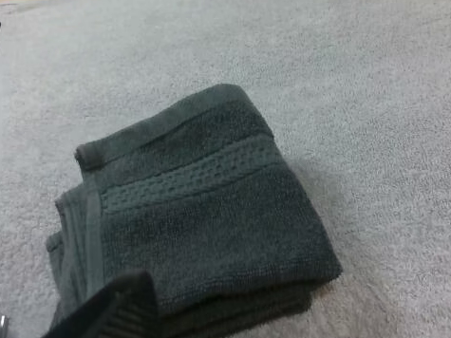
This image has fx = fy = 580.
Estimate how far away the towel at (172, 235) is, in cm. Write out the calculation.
Real span ≈ 15.4 cm
Endpoints: (57, 287), (297, 181)
Span in pixels = √((297 − 57)² + (287 − 181)²) = 262 px
Depth = focal length × real span ÷ span in pixels = 580 × 15.4 ÷ 262 = 34.1 cm
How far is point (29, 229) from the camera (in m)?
0.407
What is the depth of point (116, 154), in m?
0.377
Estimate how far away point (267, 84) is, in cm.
46.6
